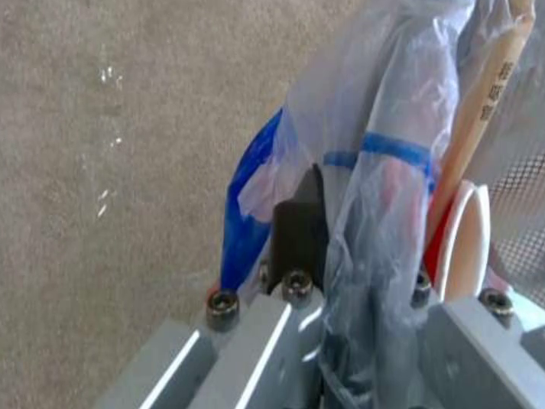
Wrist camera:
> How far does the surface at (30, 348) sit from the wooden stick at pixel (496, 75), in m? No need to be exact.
0.42 m
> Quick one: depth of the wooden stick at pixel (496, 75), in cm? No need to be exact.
12 cm
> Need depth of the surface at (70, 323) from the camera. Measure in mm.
390 mm
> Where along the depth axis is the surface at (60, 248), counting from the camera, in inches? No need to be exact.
16 in
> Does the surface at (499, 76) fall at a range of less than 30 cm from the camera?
yes
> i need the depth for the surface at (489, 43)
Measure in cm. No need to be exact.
11 cm
